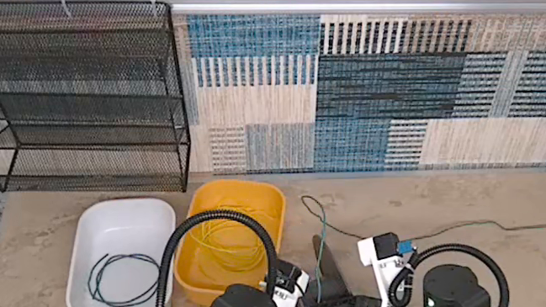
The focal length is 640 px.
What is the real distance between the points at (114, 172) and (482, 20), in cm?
72.3
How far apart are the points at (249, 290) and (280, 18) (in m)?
0.56
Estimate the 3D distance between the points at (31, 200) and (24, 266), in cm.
15.9
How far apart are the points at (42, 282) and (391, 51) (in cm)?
71.1
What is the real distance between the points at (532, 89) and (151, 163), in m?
0.72
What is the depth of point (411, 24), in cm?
105.0
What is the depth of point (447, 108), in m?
1.19
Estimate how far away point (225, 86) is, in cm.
112.6
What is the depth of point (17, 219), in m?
1.19
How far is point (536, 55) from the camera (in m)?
1.10
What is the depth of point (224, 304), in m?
0.61
